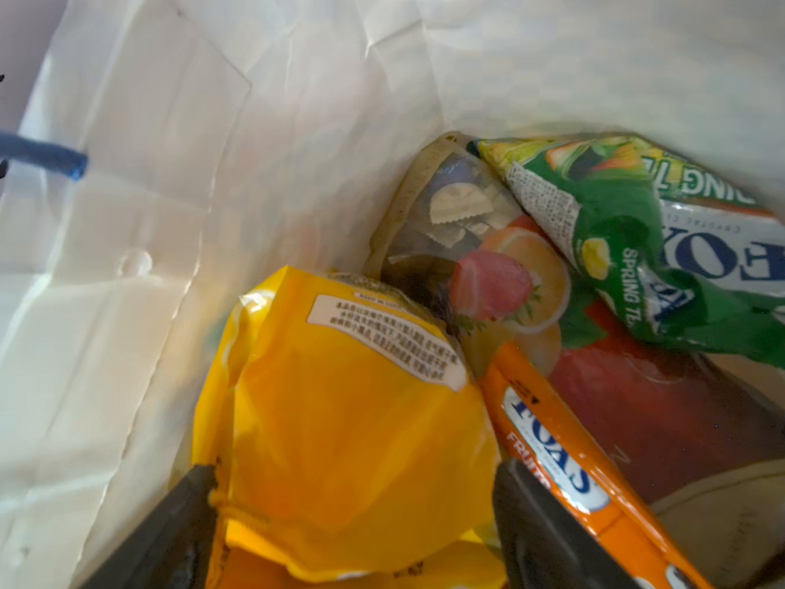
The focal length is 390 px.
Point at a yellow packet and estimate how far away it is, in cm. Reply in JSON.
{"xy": [344, 434], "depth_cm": 10.7}
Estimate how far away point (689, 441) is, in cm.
16.0
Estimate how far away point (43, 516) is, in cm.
9.9
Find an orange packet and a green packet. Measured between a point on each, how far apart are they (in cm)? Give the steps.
Orange packet: at (542, 434), depth ~ 14.0 cm
Green packet: at (694, 265), depth ~ 15.1 cm
Gap in the image plane ~ 8.5 cm
Depth gap = 15.1 - 14.0 = 1.1 cm
Distance = sqrt(gap in the image plane**2 + depth gap**2) = sqrt(8.5**2 + 1.1**2) = 8.6 cm
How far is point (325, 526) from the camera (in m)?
0.100
